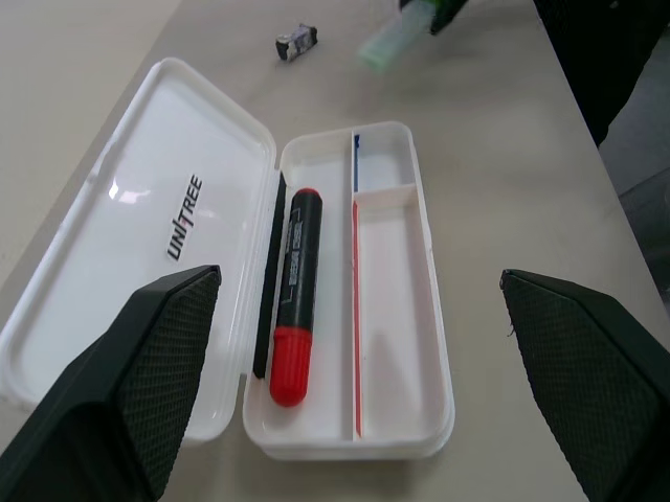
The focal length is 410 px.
Input: open gripper how much for the red marker? Reply in plain English.
Output: The physical width of the red marker comes out to 0.017 m.
Input: What depth would a depth sensor at the camera report for the red marker? Reply in plain English.
Output: The camera sees the red marker at a depth of 0.184 m.
